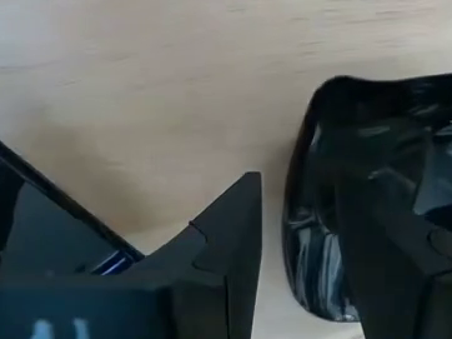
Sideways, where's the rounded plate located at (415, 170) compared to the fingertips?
right by 1.3 in

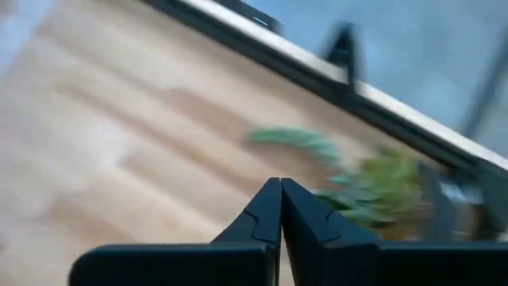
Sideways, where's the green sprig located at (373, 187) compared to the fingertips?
right by 3.7 in

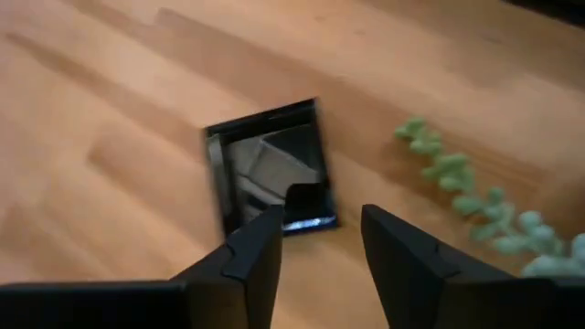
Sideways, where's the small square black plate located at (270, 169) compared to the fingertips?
left by 1.0 in

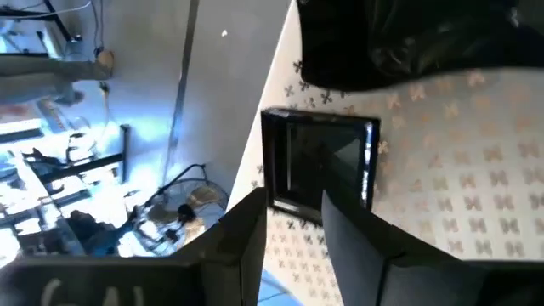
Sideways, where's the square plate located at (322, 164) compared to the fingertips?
right by 0.7 in

